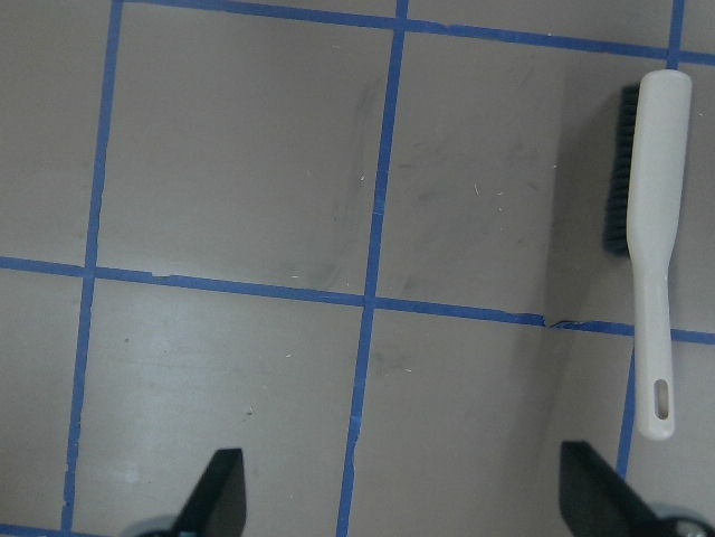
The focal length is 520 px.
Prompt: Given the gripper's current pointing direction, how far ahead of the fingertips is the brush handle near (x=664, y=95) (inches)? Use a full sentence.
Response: For the fingertips to be even with the brush handle near (x=664, y=95), the arm must advance 9.9 in.

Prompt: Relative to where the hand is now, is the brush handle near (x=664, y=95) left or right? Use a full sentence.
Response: To grasp the brush handle near (x=664, y=95), the jaws have to slide right.

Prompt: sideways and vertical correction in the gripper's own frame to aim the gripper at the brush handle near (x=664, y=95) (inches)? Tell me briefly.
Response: You'd move 8.5 in to the right and 6.5 in up.

